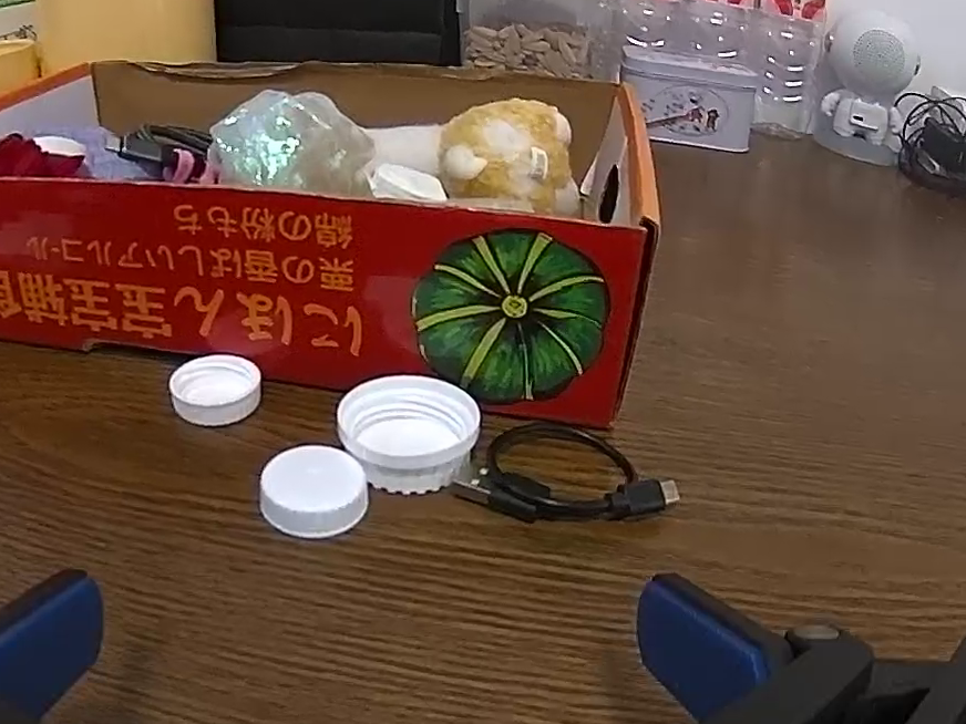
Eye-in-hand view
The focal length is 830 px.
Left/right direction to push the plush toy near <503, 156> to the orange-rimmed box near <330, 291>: left.
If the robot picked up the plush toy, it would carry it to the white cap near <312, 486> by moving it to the left in the frame.
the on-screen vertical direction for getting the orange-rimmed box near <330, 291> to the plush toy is up
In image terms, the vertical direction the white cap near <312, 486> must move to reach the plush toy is up.
